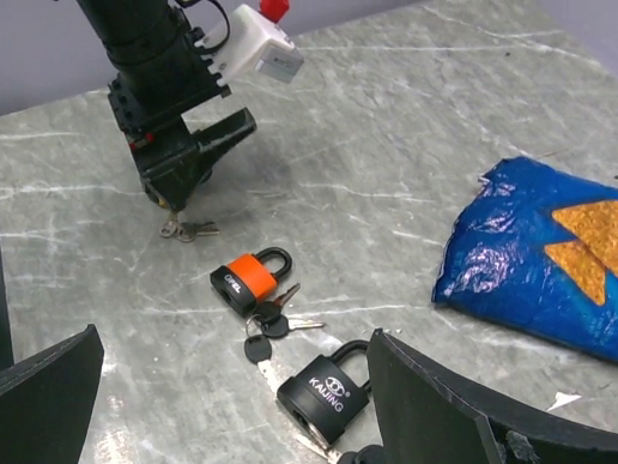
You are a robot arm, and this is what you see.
### In this wrist-cam shot, is the key at pixel (282, 326) on the left or the right side of the fingers?
right

### How far does the hand have to reach forward to get level with the padlock at pixel (244, 282)? Report lengths in millimeters. Number only.
181

### How far in front of the tool tip does the key at pixel (282, 326) sit along the approach axis, ignoring sideways offset? Report lengths in millimeters. Number only.
152

